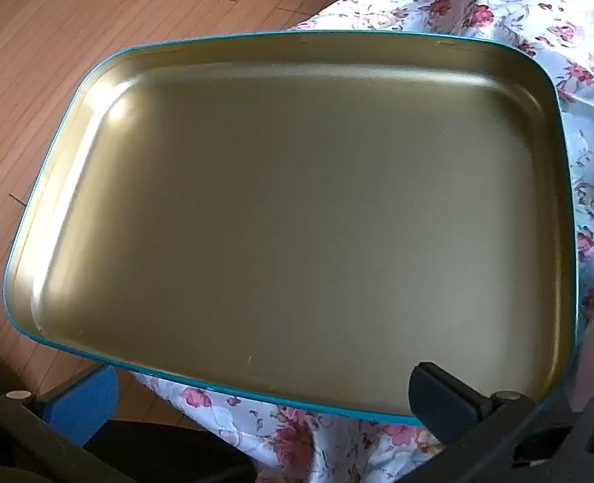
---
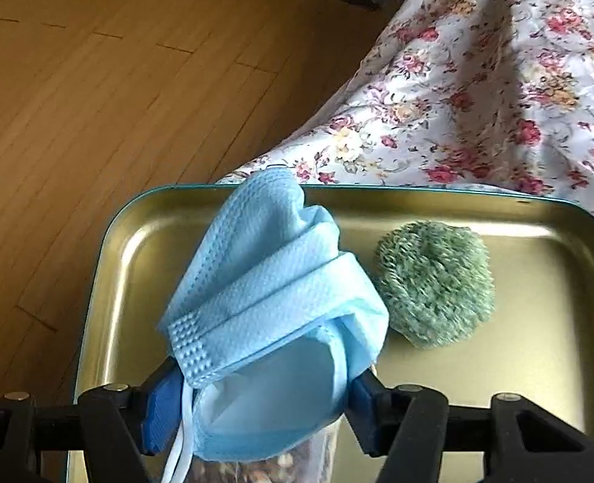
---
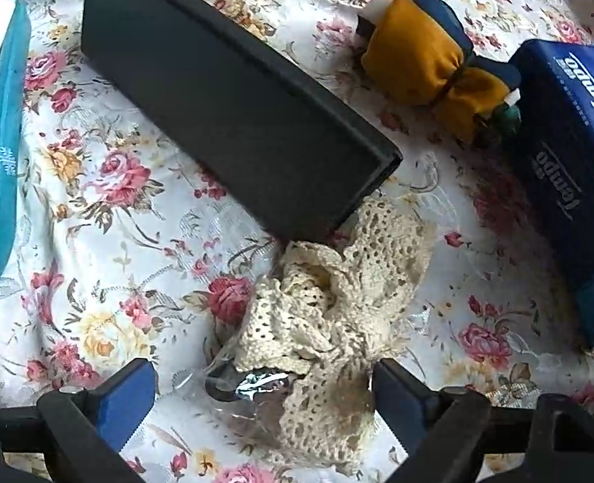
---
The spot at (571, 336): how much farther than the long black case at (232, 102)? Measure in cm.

3.4

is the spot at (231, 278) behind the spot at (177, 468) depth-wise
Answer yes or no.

Yes.

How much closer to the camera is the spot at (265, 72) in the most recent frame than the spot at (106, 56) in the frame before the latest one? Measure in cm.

67.8

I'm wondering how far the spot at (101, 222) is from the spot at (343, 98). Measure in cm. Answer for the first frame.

15.9

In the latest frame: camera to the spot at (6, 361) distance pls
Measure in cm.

15.2

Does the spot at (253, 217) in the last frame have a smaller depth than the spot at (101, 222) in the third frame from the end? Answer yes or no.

Yes.

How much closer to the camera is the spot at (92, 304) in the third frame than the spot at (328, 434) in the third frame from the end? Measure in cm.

5.1

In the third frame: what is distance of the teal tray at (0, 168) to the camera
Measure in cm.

15.7

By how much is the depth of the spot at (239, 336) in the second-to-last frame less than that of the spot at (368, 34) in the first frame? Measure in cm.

12.2

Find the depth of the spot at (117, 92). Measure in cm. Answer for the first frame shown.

28.5

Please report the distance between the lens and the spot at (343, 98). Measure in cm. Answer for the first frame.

24.8

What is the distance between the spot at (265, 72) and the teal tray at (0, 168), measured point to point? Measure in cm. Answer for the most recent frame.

11.4

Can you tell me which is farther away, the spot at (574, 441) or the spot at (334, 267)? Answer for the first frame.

spot at (334, 267)

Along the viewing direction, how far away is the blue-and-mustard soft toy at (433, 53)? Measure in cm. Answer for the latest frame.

18.9

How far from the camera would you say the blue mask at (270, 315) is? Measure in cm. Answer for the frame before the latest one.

11.1

